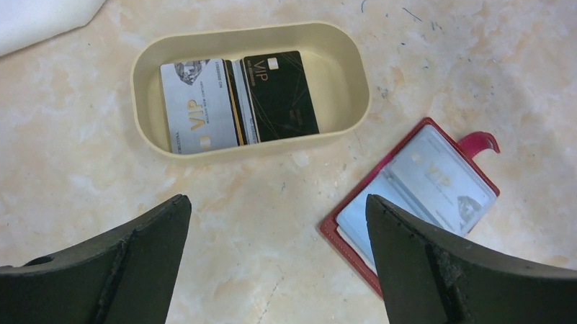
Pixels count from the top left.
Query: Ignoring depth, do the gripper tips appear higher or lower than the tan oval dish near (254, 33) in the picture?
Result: Lower
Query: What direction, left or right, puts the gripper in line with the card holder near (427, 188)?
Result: Right
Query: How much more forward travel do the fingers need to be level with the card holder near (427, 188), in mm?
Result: 84mm
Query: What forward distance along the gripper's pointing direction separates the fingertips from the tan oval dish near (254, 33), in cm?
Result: 17.2cm
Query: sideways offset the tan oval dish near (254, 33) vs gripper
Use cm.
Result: Left: 1.9cm
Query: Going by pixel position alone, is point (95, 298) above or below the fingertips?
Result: Below
